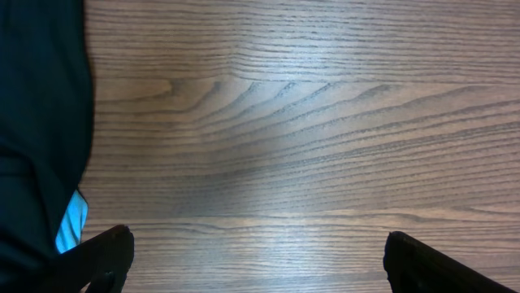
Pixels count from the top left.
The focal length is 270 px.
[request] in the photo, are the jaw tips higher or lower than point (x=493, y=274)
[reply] higher
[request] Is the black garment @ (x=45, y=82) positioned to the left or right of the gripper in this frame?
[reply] left
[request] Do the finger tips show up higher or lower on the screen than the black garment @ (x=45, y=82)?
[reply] lower
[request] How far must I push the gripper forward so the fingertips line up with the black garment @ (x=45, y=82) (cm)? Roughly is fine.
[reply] 12 cm
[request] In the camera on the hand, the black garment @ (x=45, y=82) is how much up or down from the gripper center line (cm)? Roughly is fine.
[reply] up 3 cm
